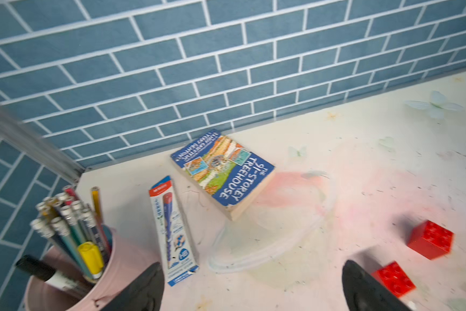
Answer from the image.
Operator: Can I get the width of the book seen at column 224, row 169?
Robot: ~0.124 m
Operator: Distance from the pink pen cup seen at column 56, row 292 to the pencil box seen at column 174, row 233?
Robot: ~0.146 m
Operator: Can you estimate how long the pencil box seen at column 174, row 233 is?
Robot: ~0.198 m
